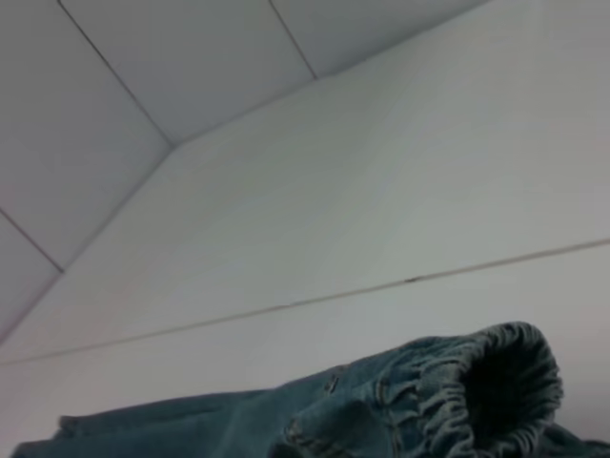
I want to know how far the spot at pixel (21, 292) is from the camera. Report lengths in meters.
It's 0.921 m away.
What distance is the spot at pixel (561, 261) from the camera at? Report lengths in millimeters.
Its depth is about 370 mm.
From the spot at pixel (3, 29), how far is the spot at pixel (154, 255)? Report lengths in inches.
Around 19.4 in, point to point.
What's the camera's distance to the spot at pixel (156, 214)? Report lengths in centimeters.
Depth: 96.7 cm.
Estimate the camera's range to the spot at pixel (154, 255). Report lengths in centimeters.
Estimated at 82.0 cm.
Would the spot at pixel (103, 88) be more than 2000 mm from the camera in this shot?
nope
